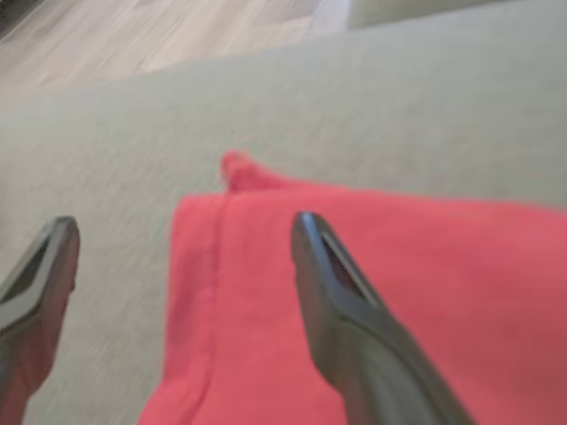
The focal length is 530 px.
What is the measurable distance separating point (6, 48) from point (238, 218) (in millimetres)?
2155

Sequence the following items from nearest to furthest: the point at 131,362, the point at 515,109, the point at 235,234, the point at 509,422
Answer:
the point at 509,422, the point at 235,234, the point at 131,362, the point at 515,109

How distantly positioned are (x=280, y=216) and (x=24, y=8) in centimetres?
261.3

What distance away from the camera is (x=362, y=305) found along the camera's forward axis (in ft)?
0.285

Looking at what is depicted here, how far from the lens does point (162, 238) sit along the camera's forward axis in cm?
23.6

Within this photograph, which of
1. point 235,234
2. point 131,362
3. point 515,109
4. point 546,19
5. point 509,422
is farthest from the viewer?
point 546,19

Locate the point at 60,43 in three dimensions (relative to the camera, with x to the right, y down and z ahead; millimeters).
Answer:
(-772, -594, 1705)

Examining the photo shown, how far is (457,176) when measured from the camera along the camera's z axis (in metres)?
0.208

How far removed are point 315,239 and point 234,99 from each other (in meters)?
0.228

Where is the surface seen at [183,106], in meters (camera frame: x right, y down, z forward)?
(-0.064, -0.068, 0.327)

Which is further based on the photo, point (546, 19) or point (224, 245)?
point (546, 19)

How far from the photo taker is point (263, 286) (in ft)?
0.490

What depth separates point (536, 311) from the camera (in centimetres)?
11.7

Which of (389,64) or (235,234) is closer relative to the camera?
(235,234)

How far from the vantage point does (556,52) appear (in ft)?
0.822

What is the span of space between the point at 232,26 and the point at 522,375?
131.8 centimetres

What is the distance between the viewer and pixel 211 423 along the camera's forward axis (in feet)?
0.447

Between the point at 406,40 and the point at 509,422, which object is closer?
the point at 509,422

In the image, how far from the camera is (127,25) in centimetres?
158.6

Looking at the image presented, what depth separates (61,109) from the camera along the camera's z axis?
15.88 inches

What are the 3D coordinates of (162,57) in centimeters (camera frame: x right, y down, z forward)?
(-31.3, -40.9, 133.1)

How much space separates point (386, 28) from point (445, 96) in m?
0.097

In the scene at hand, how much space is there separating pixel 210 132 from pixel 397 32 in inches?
4.80
